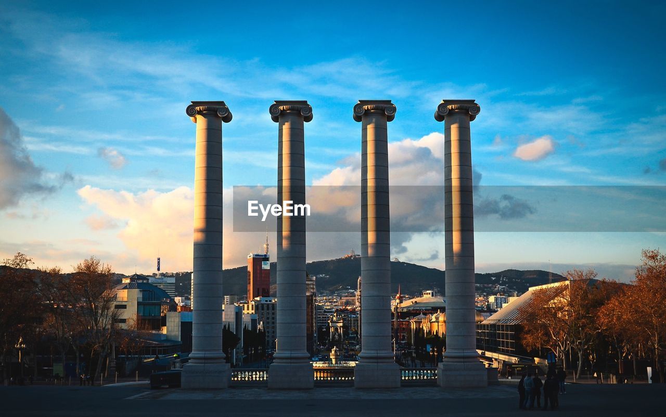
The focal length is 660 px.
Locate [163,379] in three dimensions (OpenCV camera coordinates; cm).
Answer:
(-1341, 1357, 5188)

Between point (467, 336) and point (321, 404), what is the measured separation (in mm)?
15456

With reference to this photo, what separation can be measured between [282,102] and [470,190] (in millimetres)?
16745

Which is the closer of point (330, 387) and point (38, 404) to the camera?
point (38, 404)

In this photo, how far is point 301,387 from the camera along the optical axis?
50.5 m

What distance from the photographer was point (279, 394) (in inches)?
1843

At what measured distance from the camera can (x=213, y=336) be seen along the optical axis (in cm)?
5109

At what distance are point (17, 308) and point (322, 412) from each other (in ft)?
165

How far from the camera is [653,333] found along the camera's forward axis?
77.1m

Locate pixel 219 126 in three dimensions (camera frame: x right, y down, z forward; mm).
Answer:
(-9232, -6654, 53219)

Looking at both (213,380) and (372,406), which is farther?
(213,380)

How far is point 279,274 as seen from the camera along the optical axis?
52156 mm

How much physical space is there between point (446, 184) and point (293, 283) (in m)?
14.8

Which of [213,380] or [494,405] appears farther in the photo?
[213,380]

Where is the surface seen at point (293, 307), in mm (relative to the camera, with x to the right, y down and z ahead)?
(-3099, 7677, 51031)

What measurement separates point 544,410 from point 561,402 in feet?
14.9

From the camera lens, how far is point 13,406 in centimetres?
3947

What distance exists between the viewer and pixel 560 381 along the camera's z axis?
45.6 meters

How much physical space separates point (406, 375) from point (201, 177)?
23726mm

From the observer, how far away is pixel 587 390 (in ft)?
161

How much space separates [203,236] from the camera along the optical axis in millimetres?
51562
